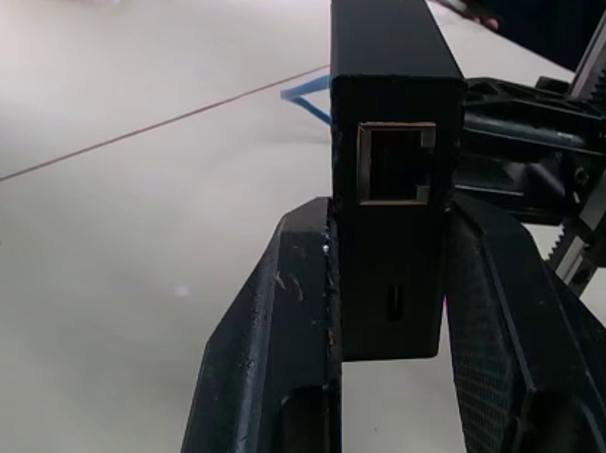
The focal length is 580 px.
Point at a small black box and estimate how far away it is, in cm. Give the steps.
Location: (396, 88)
Endpoints: (333, 177), (451, 177)
Size in pixels = 451 - 333 = 118 px
Physical size ≈ 1.8 cm
Depth = focal length · physical size / size in pixels = 580 · 1.8 / 118 = 8.8 cm
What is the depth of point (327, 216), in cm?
9.0
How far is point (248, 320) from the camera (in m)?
0.067
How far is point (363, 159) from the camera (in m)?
0.088
